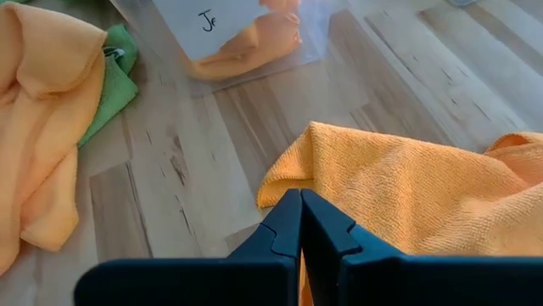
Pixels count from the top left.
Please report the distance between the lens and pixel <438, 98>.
23.9 cm.

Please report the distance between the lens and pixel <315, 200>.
9.4 cm.

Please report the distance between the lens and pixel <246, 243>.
6.5 cm.

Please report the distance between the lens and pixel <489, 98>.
23.2 cm.

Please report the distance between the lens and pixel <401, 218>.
17.5 cm.

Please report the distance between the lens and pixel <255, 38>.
22.7 cm.

